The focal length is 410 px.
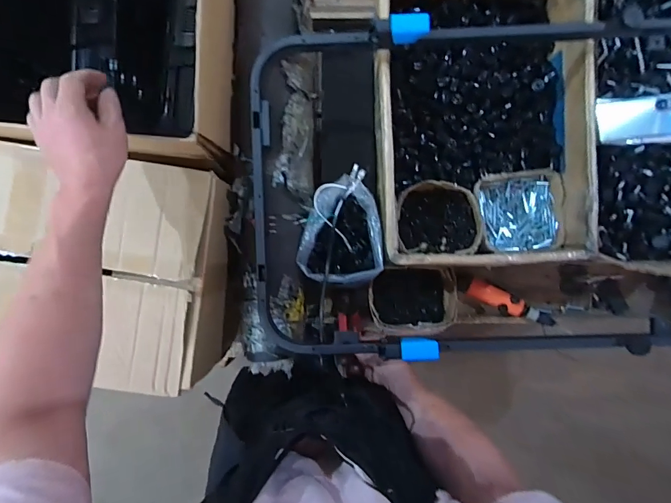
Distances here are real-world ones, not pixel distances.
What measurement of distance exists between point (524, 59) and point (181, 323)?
0.773m

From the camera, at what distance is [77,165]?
45.2cm

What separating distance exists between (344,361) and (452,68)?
590 millimetres

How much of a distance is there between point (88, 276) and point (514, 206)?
717mm

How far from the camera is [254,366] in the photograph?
687mm

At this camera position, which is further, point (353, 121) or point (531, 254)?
point (353, 121)

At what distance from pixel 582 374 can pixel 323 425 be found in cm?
113.4

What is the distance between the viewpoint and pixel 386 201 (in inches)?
26.27

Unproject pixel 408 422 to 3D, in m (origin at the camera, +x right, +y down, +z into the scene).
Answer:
(0.114, 0.266, 0.635)

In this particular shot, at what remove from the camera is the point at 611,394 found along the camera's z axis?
1242 mm

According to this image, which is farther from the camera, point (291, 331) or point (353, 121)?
point (353, 121)

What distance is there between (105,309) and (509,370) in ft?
4.609

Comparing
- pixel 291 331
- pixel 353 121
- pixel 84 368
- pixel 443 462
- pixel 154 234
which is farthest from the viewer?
pixel 353 121

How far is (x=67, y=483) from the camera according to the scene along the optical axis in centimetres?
31.9

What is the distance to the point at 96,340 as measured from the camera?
442 millimetres

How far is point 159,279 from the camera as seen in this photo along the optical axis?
61.3cm

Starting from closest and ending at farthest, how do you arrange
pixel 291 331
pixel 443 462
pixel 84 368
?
pixel 84 368 < pixel 443 462 < pixel 291 331

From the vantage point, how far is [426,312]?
0.828 meters

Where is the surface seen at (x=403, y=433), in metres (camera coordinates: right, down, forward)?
(0.104, 0.278, 0.624)

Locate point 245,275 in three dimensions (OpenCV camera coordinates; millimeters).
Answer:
(-149, 40, 672)

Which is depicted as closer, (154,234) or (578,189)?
(154,234)

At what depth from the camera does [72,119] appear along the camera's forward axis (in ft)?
1.469

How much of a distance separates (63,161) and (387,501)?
480 mm
